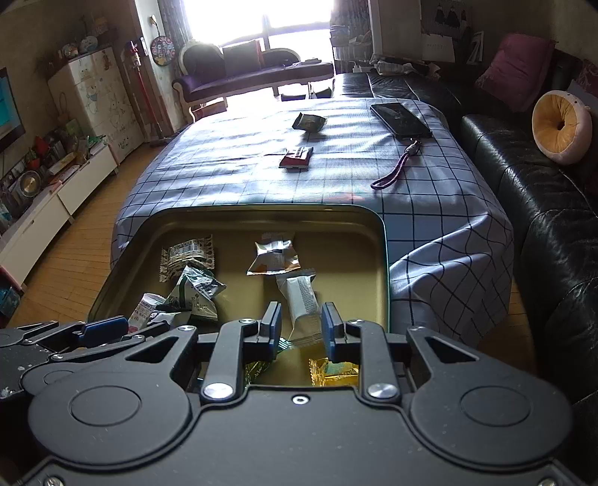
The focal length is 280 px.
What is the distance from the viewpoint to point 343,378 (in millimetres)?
184

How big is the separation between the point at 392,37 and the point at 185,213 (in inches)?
92.42

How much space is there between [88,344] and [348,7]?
303.0 centimetres

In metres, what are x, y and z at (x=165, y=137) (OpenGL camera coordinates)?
(-1.450, 1.124, -2.547)

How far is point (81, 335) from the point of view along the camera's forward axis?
145mm

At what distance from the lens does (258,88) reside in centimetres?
249.5

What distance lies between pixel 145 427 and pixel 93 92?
3.023 m

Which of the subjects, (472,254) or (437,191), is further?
(437,191)

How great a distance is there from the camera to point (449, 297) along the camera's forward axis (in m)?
0.270

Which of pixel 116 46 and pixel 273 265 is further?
pixel 116 46

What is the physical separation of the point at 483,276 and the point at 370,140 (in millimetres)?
314

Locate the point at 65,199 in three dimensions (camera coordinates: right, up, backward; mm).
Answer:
(-1876, 353, -1598)

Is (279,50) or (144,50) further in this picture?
(279,50)

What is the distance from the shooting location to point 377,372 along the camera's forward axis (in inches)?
2.51

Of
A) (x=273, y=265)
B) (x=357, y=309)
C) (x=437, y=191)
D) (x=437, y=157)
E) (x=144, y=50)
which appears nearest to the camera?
(x=357, y=309)

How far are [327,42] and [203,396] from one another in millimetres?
3391

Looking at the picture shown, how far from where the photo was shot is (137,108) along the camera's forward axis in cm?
235.5

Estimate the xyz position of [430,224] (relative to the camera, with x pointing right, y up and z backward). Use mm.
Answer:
(170, 26, -341)

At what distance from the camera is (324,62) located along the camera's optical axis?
2.445 meters

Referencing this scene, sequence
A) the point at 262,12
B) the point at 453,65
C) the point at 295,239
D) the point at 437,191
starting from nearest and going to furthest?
the point at 295,239 < the point at 437,191 < the point at 453,65 < the point at 262,12

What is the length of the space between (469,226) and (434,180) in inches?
3.93

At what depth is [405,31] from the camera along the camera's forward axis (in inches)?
66.48

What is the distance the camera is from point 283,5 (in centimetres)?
225.6
